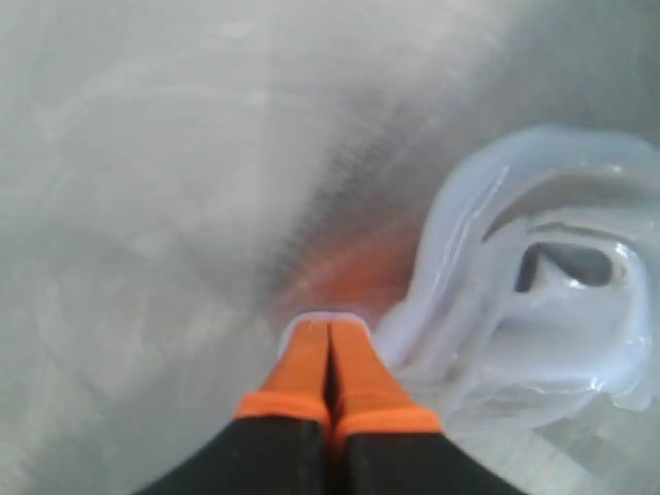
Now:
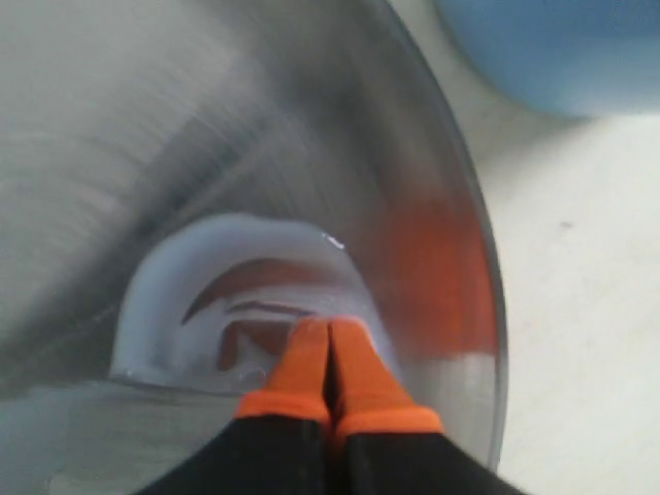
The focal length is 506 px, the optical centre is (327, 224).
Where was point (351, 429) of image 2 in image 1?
on the gripper
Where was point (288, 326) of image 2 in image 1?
[605, 257]
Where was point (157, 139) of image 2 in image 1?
[484, 48]
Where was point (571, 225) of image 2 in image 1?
out of view
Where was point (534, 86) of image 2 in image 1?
out of view
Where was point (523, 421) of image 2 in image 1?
out of view
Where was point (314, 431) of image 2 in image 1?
on the gripper
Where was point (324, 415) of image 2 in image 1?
on the gripper
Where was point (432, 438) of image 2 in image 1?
on the gripper
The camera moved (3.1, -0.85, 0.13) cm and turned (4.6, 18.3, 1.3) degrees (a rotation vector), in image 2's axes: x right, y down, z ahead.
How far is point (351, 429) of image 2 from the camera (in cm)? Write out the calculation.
Same point in image 1: it moves with the camera, so can't triangulate
Depth by eye ≈ 7.5 cm
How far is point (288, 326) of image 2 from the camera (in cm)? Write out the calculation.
Same point in image 1: (605, 257)
Lens distortion: small
Corrected for the turn = (605, 257) rotated by (-4.6, -18.3, -1.3) degrees = (423, 289)
Parallax in x = 423 − 288 = 135 px
Pixels from centre = 423 − 327 = 96 px
Depth = (focal length × move right − pixels from centre × move ahead) ÷ parallax = (506 × 3.1 − 96 × 0.13) ÷ 135 = (1568.6 − 12.48) ÷ 135 = 1556.12 ÷ 135 = 11.5 cm
